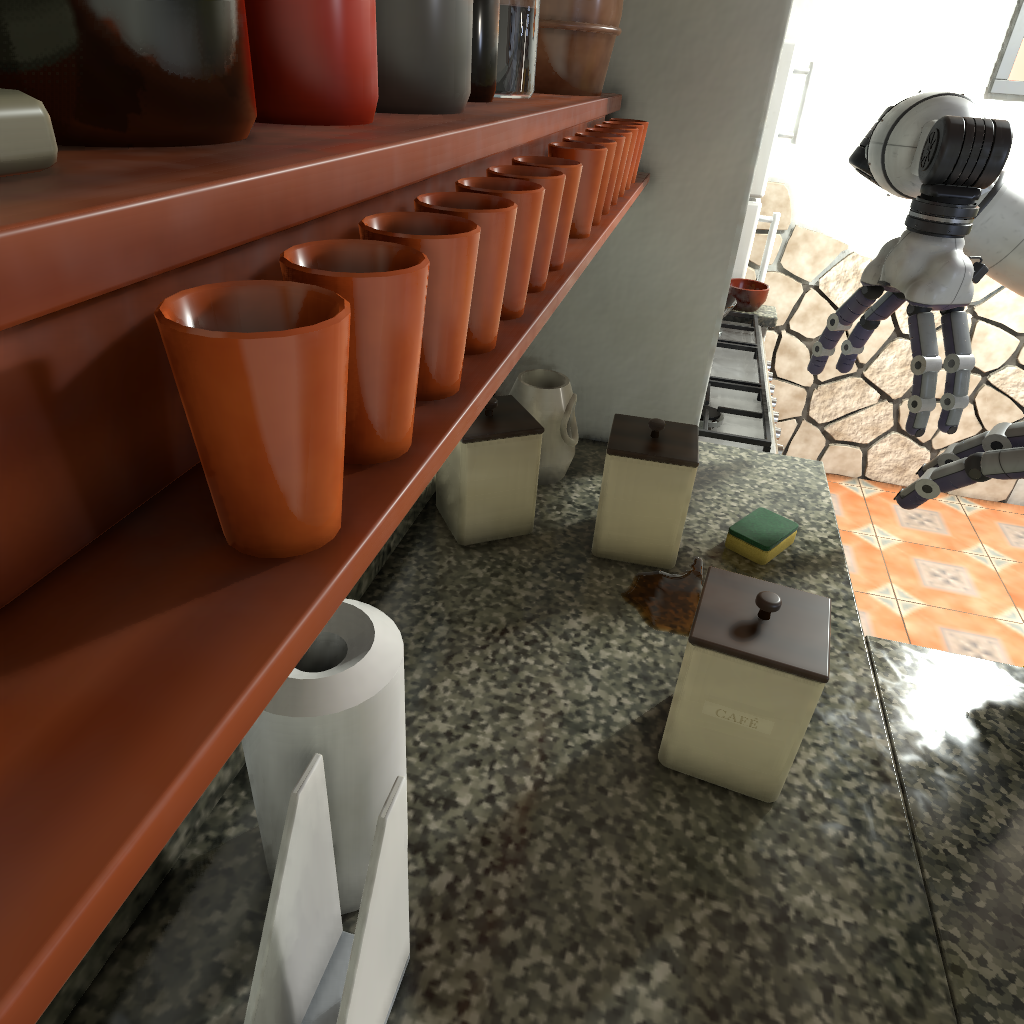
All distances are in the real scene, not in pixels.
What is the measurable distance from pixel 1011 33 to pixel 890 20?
1.194 feet

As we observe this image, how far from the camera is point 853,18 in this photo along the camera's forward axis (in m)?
2.387

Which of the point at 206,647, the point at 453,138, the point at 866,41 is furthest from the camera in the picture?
the point at 866,41

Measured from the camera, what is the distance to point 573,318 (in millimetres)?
1185

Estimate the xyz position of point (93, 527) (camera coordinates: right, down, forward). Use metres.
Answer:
(-0.125, 0.005, 0.215)

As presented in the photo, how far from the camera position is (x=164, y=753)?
0.509 feet

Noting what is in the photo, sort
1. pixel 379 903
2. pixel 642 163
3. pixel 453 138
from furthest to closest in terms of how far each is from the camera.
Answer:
pixel 642 163
pixel 379 903
pixel 453 138

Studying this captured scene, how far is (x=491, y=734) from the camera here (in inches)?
28.49

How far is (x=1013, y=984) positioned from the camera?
1.814ft

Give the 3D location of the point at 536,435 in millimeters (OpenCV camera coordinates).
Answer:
(32, -100, 943)

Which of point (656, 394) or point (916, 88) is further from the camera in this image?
point (916, 88)

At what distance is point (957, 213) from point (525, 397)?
0.630 meters

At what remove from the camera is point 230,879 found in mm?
583

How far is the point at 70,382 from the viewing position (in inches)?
7.73

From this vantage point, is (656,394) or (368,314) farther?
(656,394)

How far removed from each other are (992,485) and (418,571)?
9.831ft

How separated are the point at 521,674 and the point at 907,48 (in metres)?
2.681

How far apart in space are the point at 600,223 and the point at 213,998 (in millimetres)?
713

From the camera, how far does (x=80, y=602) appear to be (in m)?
0.194

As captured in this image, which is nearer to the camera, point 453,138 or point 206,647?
point 206,647

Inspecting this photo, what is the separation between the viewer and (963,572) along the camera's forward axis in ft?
8.563

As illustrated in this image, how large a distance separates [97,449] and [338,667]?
29.1 centimetres

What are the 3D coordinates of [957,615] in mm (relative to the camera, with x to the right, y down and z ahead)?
(1480, 344, 2395)
